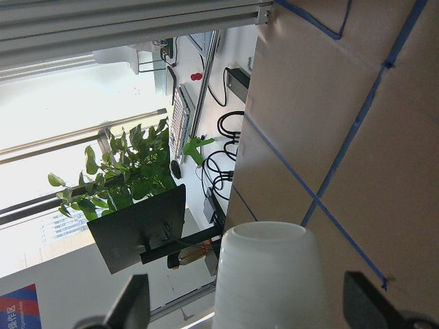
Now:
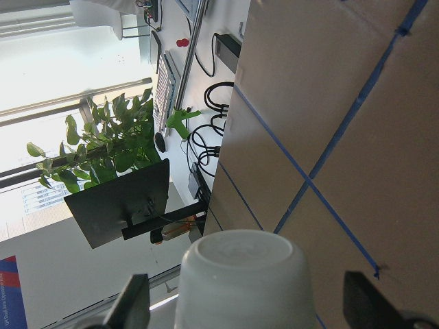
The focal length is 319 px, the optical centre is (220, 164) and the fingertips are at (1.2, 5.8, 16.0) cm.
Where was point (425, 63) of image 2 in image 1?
[409, 91]
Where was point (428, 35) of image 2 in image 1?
[409, 68]
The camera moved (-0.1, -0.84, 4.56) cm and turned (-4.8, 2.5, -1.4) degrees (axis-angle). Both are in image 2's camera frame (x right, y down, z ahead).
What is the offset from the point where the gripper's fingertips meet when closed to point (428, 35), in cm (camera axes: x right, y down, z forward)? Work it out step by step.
Match in image 1: (409, 68)
Lens distortion: small
With the camera's turn undone = (409, 68) rotated by (4.8, -2.5, 1.4) degrees = (398, 45)
Disparity in x = 398 - 428 = -30 px
Pixels from centre = 398 - 220 = 178 px
Depth = (focal length · move right - pixels from centre · move ahead) / disparity = (319 · (-0.1) - 178 · 4.56) / (-30) = (-31.9 - 811.68) / (-30) = -843.58 / (-30) = 28.1 cm
Right of the camera = (x - centre x) · depth / focal length = (428 - 220) · 28.1 / 319 = 18.3 cm
Down from the camera = (y - centre y) · depth / focal length = (35 - 164) · 28.1 / 319 = -11.4 cm
From the fingertips = (right, down, depth) - fingertips = (18.3, -11.4, 28.1) - (1.2, 5.8, 16.0) = (17.1, -17.2, 12.1) cm
Is that point where the fingertips would close? no
